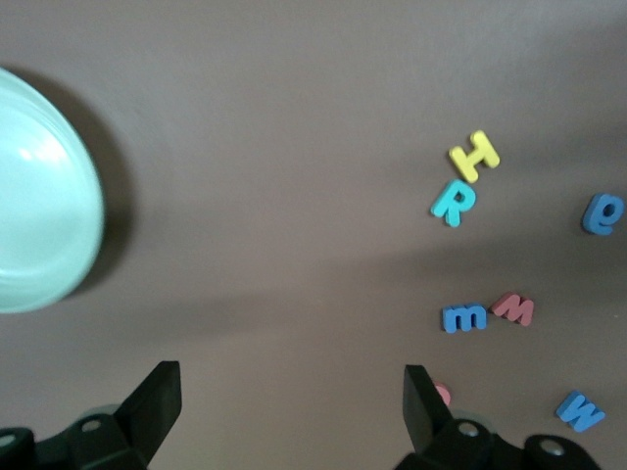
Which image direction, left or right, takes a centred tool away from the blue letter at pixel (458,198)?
left

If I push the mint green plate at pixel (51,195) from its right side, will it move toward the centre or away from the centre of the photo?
away from the centre

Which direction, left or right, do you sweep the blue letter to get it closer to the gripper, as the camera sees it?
left

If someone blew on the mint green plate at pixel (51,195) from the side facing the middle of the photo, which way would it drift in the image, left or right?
left

